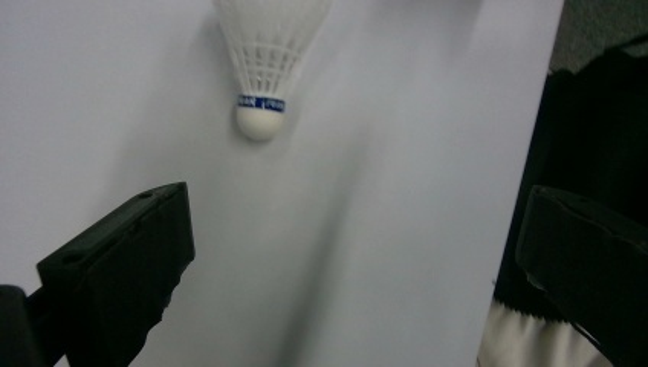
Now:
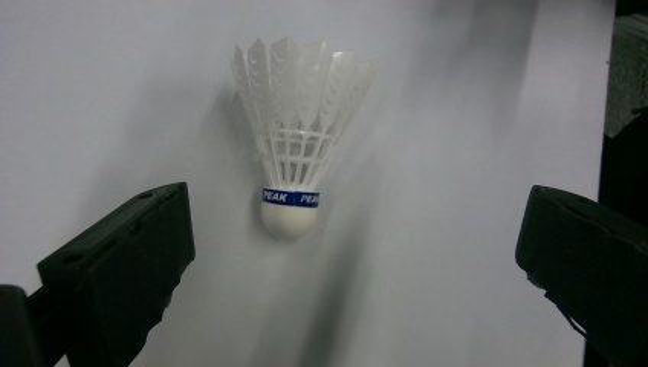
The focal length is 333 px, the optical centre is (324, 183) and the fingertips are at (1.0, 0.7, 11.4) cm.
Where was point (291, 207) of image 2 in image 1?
[261, 110]
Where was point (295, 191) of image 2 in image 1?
[263, 97]
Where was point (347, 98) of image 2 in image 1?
[304, 17]
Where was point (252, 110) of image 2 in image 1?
[225, 27]
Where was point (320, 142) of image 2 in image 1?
[281, 55]
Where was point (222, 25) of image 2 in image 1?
out of view
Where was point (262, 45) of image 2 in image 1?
out of view
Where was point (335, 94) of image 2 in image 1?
[293, 12]
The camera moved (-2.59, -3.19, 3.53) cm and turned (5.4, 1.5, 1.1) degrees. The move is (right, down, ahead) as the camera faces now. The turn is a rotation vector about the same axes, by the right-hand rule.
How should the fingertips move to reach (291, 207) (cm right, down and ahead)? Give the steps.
Same point in image 1: (261, 110)
Lens distortion: small
With the camera's turn undone = (261, 110) rotated by (-5.4, -1.5, -1.1) degrees = (252, 143)
Parallax in y = 143 - 207 = -64 px
Pixels from centre = 143 - 183 = -40 px
Depth = (focal length · move down - pixels from centre · move ahead) / parallax = (333 · (-3.19) - (-40) · 3.53) / (-64) = (-1062.27 - (-141.2)) / (-64) = -921.07 / (-64) = 14.4 cm
Right of the camera = (x - centre x) · depth / focal length = (291 - 324) · 14.4 / 333 = -1.4 cm
Down from the camera = (y - centre y) · depth / focal length = (207 - 183) · 14.4 / 333 = 1.0 cm
From the fingertips = (right, down, depth) - fingertips = (-1.4, 1.0, 14.4) - (1.0, 0.7, 11.4) = (-2.4, 0.3, 3.0) cm
Is that point where the fingertips would close? no
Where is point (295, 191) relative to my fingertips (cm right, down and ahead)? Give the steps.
Same point in image 1: (263, 97)
Lens distortion: small
With the camera's turn undone = (263, 97) rotated by (-5.4, -1.5, -1.1) degrees = (254, 131)
Parallax in y = 131 - 191 = -60 px
Pixels from centre = 131 - 183 = -52 px
Depth = (focal length · move down - pixels from centre · move ahead) / parallax = (333 · (-3.19) - (-52) · 3.53) / (-60) = (-1062.27 - (-183.56)) / (-60) = -878.71 / (-60) = 14.6 cm
Right of the camera = (x - centre x) · depth / focal length = (295 - 324) · 14.6 / 333 = -1.3 cm
Down from the camera = (y - centre y) · depth / focal length = (191 - 183) · 14.6 / 333 = 0.4 cm
From the fingertips = (right, down, depth) - fingertips = (-1.3, 0.4, 14.6) - (1.0, 0.7, 11.4) = (-2.3, -0.3, 3.2) cm
Is that point where the fingertips would close? no
